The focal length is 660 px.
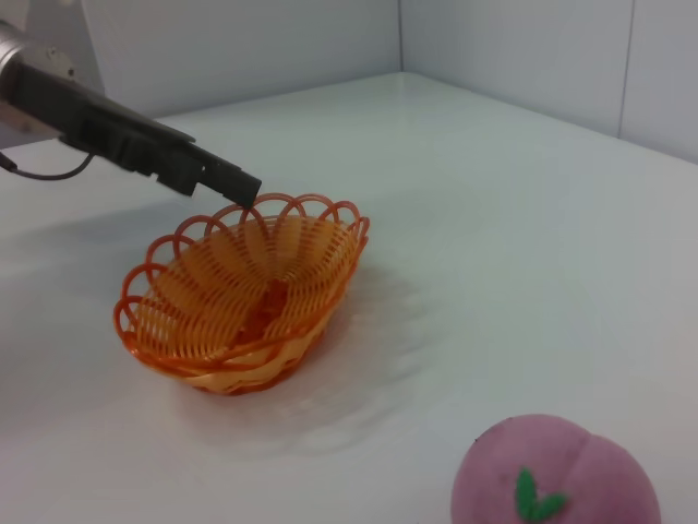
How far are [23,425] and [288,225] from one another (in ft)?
0.582

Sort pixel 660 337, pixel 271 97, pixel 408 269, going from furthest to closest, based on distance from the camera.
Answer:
pixel 271 97 > pixel 408 269 > pixel 660 337

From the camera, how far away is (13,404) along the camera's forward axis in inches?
13.36

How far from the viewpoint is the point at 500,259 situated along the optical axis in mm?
430

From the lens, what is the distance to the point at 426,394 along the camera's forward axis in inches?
12.51

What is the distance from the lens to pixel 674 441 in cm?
27.9

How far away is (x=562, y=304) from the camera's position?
0.377 meters

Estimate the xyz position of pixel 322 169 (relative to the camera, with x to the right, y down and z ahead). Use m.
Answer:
(-0.031, -0.086, 0.607)

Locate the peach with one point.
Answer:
(556, 475)

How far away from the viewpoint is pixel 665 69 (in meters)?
0.559

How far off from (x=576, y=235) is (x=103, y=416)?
315 mm

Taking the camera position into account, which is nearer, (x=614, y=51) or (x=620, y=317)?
(x=620, y=317)

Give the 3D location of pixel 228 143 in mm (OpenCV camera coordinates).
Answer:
(-135, -127, 700)

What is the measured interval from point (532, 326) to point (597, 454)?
0.147 m

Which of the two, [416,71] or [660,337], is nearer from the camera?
[660,337]

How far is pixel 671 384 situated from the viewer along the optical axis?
0.311 meters

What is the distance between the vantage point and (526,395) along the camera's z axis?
1.024ft

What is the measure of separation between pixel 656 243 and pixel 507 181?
0.470ft
